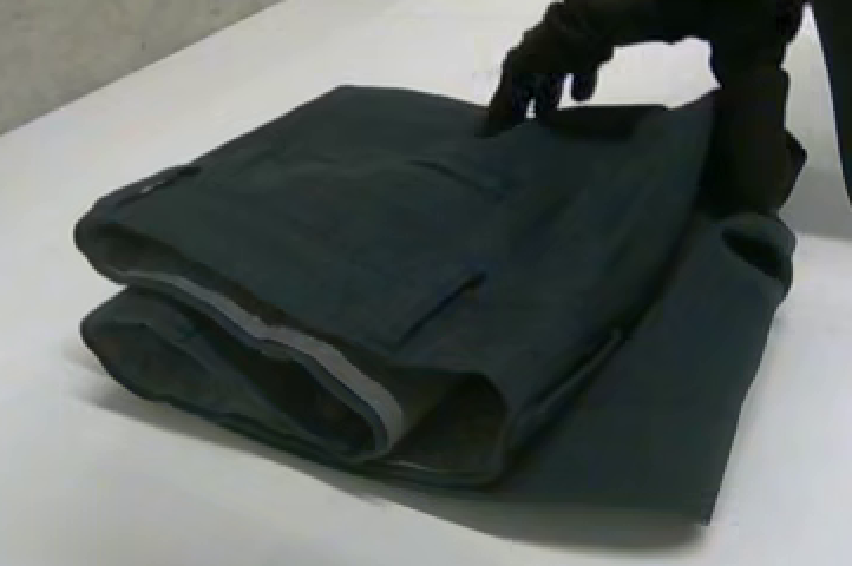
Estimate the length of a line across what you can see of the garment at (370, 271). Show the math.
Actual span ≈ 27.3 cm
Edge pixels: (75, 240), (770, 314)
Span in the image = √((770 − 75)² + (314 − 240)²) = 699 px
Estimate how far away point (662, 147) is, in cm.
37.8
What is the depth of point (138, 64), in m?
0.868
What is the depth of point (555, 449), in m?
0.299
